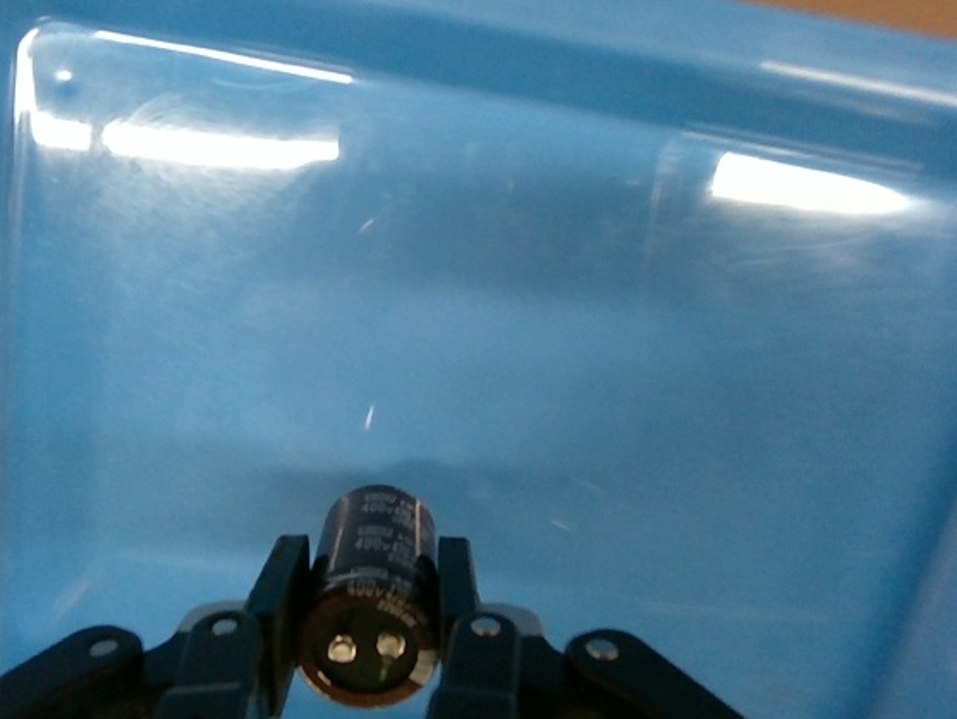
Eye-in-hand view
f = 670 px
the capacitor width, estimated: 3 cm.
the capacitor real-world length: 5 cm.
